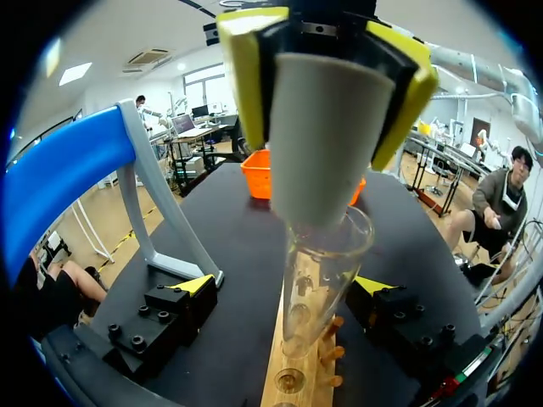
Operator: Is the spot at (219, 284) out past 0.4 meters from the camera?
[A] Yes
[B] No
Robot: [B]
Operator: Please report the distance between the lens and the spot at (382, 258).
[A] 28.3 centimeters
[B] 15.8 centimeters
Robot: [A]
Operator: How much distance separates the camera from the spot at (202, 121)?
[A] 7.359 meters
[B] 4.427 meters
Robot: [B]
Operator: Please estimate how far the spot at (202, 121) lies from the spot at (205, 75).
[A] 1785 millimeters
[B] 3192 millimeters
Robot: [A]
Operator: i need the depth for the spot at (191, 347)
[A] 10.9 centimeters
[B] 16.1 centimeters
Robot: [B]
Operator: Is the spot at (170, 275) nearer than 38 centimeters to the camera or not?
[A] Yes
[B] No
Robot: [A]
